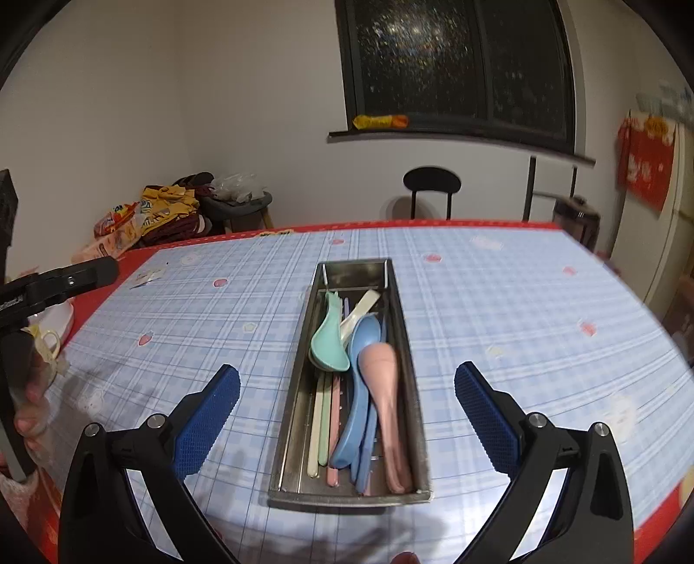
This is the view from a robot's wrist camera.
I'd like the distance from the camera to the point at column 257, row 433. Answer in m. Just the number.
0.196

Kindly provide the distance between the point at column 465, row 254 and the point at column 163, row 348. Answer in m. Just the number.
0.484

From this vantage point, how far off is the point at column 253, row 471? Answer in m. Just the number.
0.166

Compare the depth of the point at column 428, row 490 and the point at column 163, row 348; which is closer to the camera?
point at column 428, row 490

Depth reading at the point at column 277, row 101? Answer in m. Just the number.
0.998

